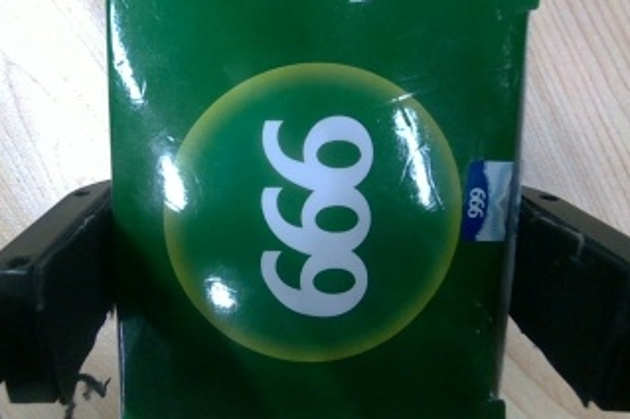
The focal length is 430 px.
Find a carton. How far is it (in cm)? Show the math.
Position in the image: (318, 194)
Endpoints: (113, 194), (516, 194)
Apparent size = 516 - 113 = 403 px
Actual size: about 7.5 cm
Distance = focal length * actual size / apparent size = 430 * 7.5 / 403 = 8.0 cm
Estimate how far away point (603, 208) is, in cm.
15.8
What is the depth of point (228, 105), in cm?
7.4
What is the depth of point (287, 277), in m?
0.079
